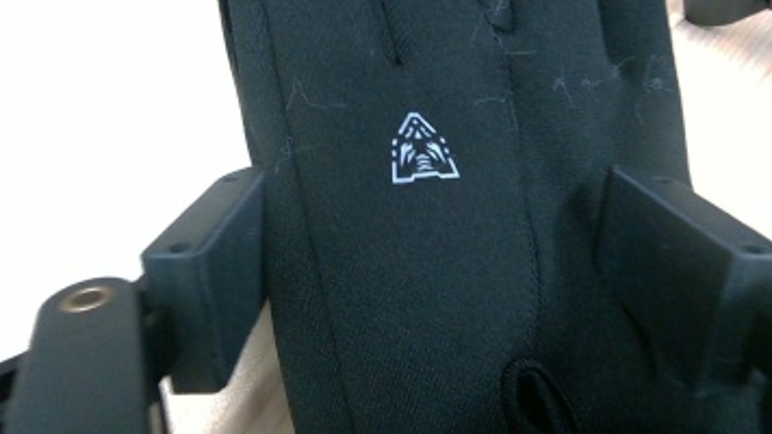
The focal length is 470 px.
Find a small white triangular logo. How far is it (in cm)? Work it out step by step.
Location: (421, 146)
Endpoints: (425, 120), (425, 179)
Size in the image = 179 − 120 = 59 px
Real size ≈ 1.3 cm
Distance = focal length × real size / size in the image = 470 × 1.3 / 59 = 10.4 cm
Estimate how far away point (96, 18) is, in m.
0.117
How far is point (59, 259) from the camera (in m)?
0.096
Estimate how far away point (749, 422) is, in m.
0.088
